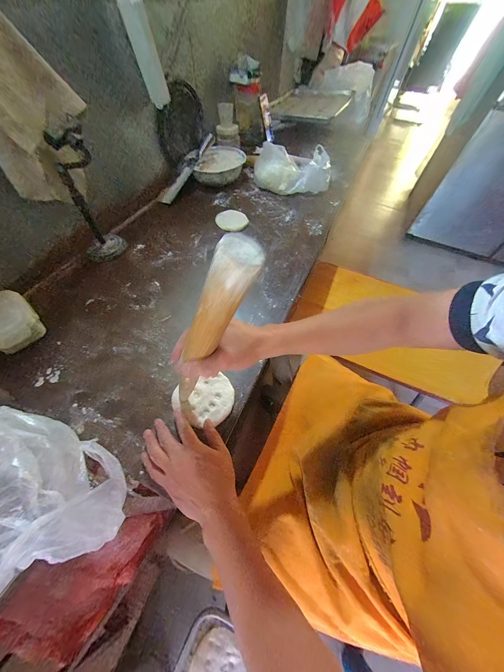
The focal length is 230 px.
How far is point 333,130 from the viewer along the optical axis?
1198 millimetres

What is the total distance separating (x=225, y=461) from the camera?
34.4cm

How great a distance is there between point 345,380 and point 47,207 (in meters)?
0.84

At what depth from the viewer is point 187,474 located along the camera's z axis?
31.9 cm

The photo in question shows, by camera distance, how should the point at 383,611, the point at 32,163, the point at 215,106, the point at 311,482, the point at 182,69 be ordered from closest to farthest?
the point at 383,611
the point at 311,482
the point at 32,163
the point at 182,69
the point at 215,106

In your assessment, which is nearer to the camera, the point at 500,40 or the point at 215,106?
the point at 215,106

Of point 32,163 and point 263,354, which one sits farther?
point 32,163

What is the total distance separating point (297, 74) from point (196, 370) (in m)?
2.08

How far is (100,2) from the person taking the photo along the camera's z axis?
511mm

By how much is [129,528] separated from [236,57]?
1.60 metres

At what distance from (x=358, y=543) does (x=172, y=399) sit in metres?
0.36

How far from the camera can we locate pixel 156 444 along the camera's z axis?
34.3 centimetres

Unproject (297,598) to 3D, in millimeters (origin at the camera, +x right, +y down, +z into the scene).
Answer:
(76, 435, 374)

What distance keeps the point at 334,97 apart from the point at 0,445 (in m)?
2.29

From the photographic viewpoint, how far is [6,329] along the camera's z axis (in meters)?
0.43

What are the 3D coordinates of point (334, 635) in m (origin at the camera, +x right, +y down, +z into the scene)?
(0.131, 0.477, 0.359)

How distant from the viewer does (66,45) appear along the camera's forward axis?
0.52m

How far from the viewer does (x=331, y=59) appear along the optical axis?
1.74m

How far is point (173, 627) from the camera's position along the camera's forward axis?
59.5 cm

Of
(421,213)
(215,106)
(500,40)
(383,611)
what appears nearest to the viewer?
(383,611)

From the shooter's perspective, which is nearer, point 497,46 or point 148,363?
point 148,363

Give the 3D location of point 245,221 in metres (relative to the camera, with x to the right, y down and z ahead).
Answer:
(-0.021, -0.371, 0.733)

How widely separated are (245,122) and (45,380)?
1390 millimetres
